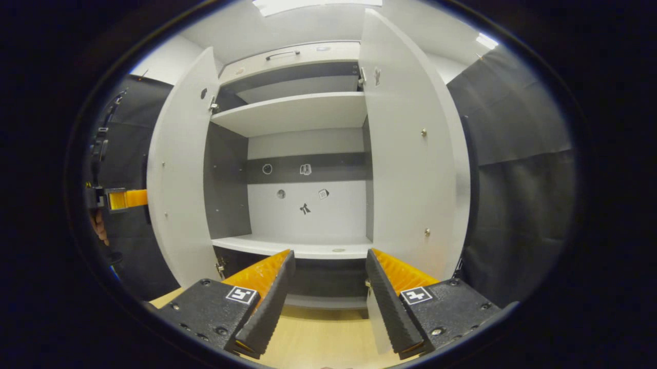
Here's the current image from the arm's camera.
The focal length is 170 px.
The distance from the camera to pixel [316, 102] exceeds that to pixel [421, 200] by 24.4 centimetres.
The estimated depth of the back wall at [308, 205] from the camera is 62.1 centimetres.
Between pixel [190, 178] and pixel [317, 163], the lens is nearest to pixel [190, 178].
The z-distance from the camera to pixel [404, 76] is 12.3 centimetres.
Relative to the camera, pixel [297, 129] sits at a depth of 58.9 centimetres.
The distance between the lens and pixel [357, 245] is 46.4 centimetres.
